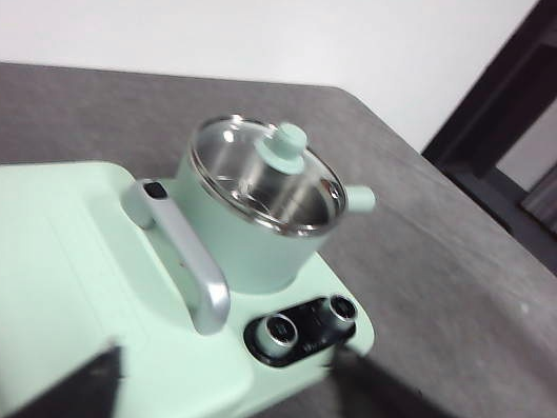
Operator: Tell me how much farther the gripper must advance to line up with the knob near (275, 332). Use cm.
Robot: 24.1 centimetres.
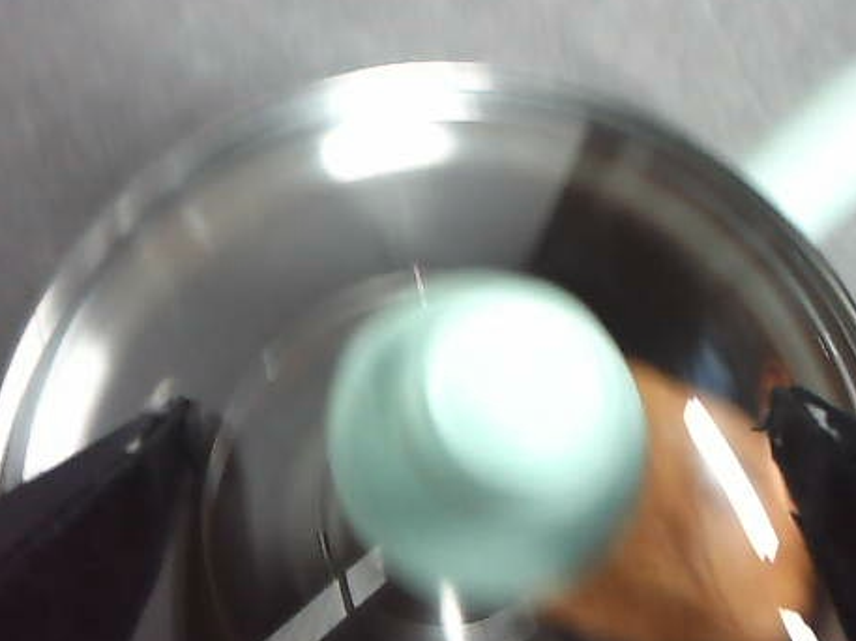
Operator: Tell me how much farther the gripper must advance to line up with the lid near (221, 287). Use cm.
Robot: 5.2 centimetres.
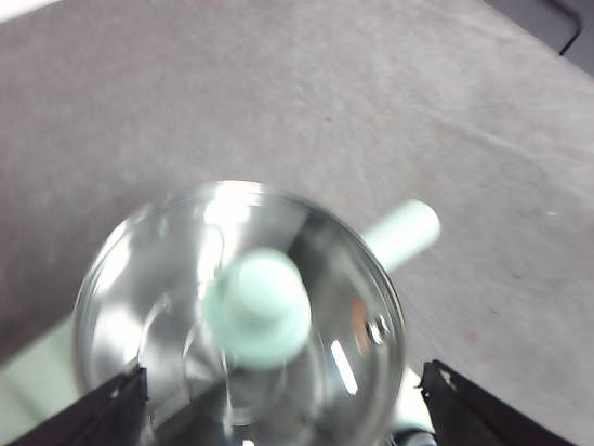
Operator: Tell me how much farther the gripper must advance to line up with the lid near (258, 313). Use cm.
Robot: 7.4 centimetres.
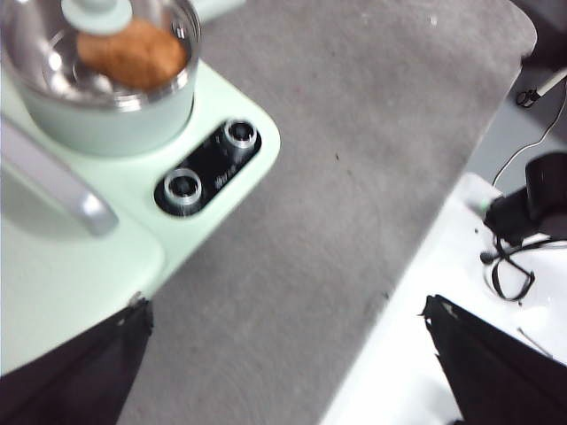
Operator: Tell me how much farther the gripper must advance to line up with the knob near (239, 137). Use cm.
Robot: 30.0 centimetres.
